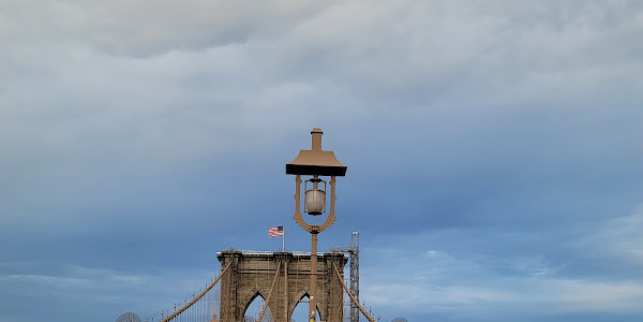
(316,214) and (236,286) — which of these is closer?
(316,214)

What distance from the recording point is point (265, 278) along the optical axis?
235 ft

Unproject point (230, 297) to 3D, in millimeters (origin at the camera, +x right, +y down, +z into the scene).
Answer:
(-7913, 11940, 70188)

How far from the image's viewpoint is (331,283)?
70812mm

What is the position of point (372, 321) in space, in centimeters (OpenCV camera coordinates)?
(273, 858, 4303)

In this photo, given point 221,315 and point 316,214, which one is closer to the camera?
point 316,214

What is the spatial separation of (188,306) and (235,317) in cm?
1184

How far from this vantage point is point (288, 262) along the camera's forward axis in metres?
71.8

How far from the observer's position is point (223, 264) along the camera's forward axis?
237ft

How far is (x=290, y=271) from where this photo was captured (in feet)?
235

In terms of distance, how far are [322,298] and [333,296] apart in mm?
1243

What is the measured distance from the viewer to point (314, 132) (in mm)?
17484

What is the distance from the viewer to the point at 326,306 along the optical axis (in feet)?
232

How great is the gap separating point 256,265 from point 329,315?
26.1 ft

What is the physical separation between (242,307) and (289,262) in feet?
18.8

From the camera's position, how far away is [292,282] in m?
71.4

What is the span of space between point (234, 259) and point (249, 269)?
1.71m

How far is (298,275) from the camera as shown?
71.9m

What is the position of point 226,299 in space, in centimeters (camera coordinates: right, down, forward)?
(-829, 1213, 7019)

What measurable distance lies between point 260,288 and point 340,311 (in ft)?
24.1

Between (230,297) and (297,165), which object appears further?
(230,297)
